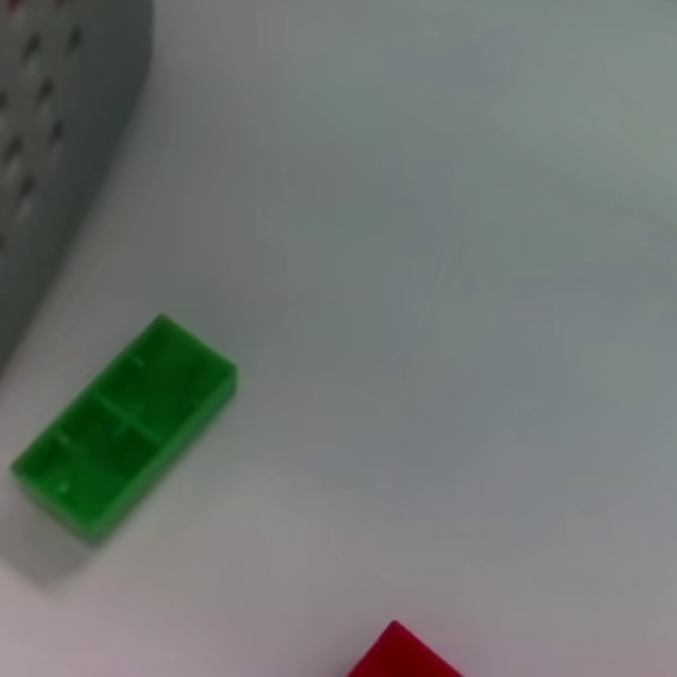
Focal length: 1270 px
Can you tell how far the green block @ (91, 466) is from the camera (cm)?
19.0cm

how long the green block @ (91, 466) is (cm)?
3.2cm

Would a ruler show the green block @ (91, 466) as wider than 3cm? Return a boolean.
false

